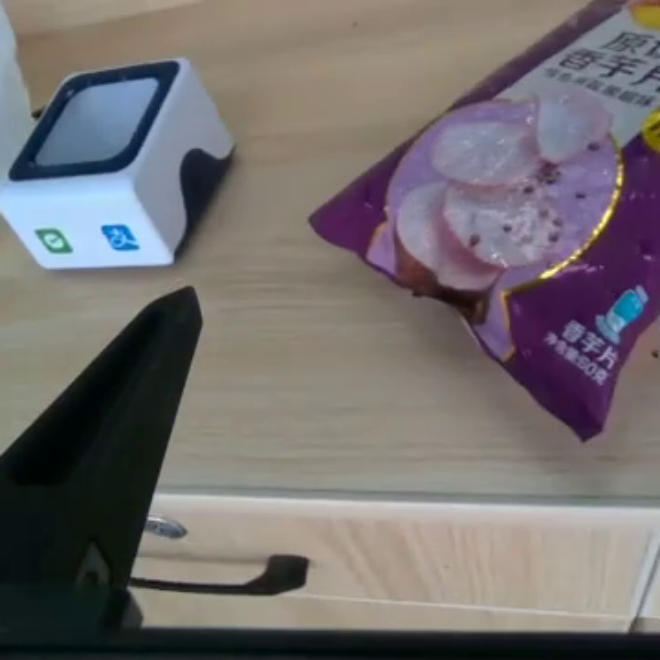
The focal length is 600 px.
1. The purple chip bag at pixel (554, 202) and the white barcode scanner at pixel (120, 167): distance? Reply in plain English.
They're about 21.6cm apart.
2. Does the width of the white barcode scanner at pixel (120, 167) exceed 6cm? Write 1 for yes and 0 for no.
1
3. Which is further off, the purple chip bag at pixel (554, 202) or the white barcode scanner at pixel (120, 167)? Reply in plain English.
The white barcode scanner, I'd say.
